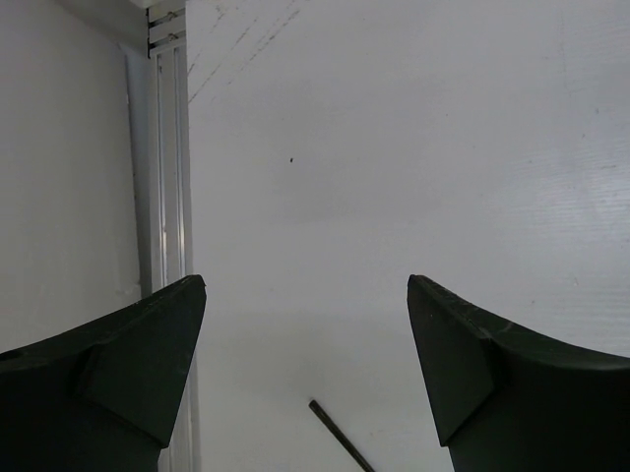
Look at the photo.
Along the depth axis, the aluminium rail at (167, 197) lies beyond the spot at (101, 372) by 40 cm.
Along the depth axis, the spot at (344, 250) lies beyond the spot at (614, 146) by 8 cm.
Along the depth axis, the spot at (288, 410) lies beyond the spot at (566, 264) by 9 cm.
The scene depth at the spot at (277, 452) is 38 cm.
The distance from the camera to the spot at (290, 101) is 39 cm.
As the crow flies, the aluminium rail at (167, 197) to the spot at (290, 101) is 20 cm.
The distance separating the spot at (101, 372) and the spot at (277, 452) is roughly 35 cm.
